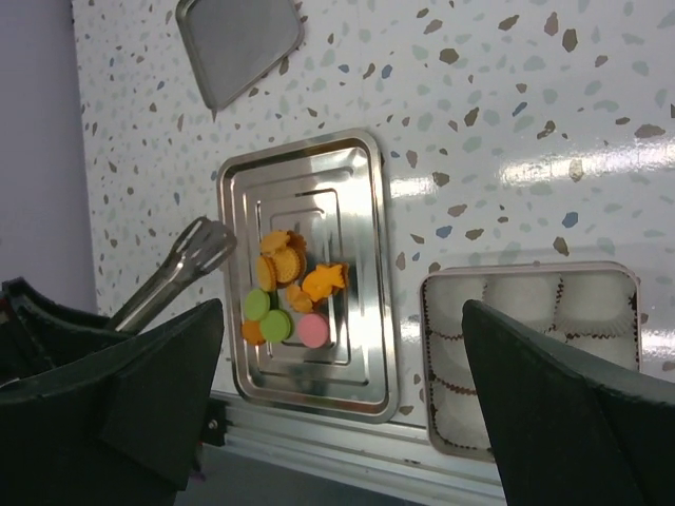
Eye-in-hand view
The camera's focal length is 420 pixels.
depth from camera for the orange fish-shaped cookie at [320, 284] 51 centimetres or so.
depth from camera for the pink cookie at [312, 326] 53 centimetres or so.
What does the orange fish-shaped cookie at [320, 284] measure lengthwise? I'd put the orange fish-shaped cookie at [320, 284] at 6 centimetres.
